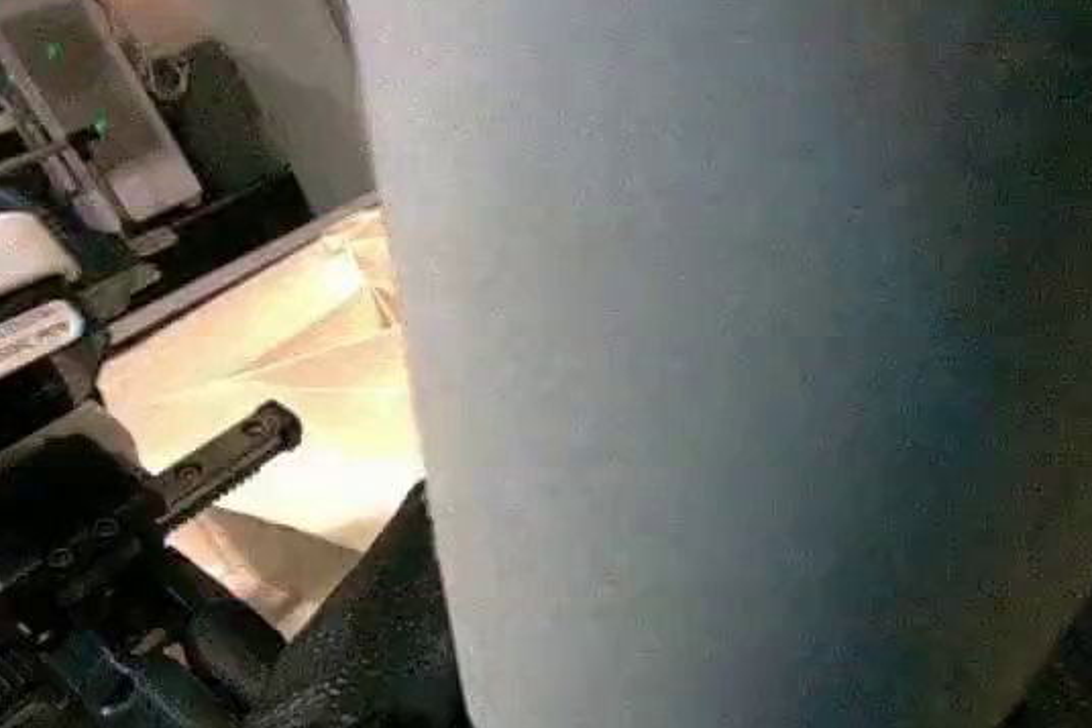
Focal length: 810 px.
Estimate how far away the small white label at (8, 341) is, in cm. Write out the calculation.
True size: about 1.1 cm
Opposite edges: (0, 323), (21, 367)
Size in pixels = sqrt((21 - 0)^2 + (367 - 323)^2) = 49 px
Depth = focal length * true size / size in pixels = 810 * 1.1 / 49 = 18.2 cm
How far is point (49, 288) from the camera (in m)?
0.20
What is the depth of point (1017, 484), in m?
0.05
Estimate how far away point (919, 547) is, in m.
0.05
